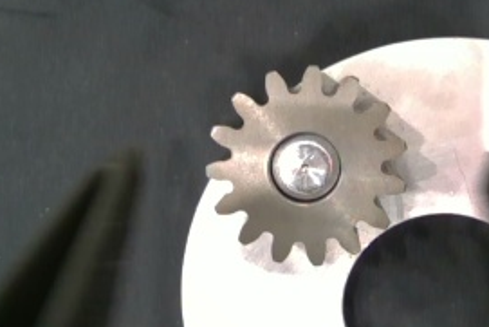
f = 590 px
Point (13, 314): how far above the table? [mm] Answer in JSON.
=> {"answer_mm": 81}
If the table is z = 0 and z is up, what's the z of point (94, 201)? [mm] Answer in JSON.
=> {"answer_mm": 54}
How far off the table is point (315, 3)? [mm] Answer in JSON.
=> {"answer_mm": 0}
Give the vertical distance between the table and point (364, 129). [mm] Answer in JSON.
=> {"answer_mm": 39}
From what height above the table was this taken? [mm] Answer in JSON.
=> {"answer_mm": 157}
